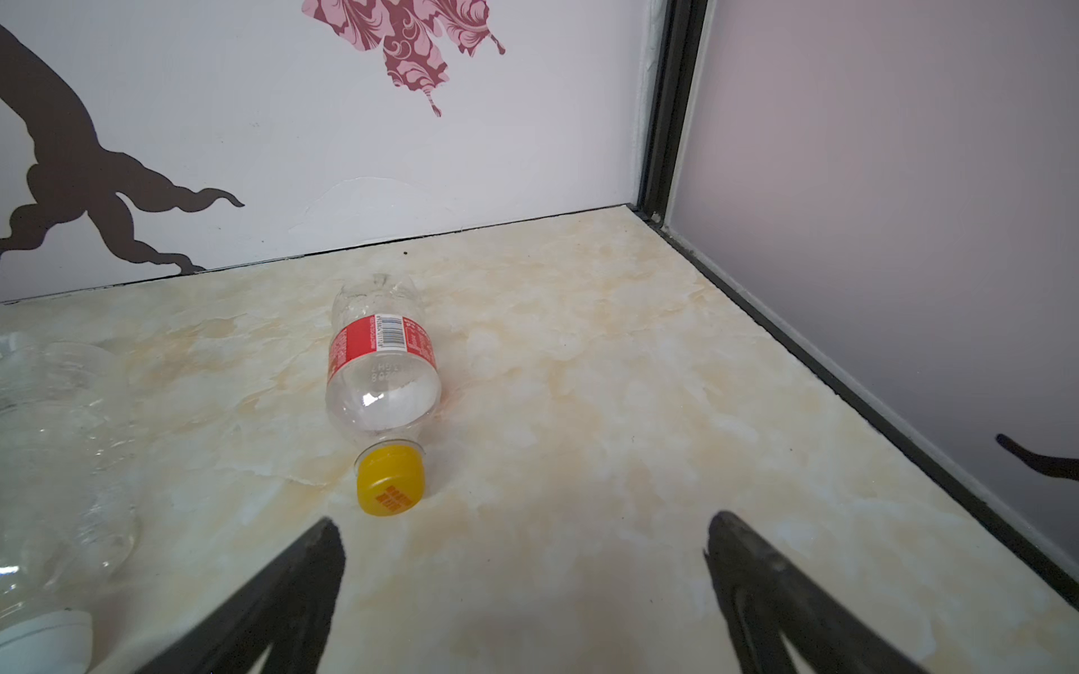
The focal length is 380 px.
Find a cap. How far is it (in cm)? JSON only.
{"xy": [391, 481], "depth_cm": 16.8}
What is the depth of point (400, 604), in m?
0.168
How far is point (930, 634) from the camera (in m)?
0.153
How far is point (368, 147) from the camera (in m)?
0.420
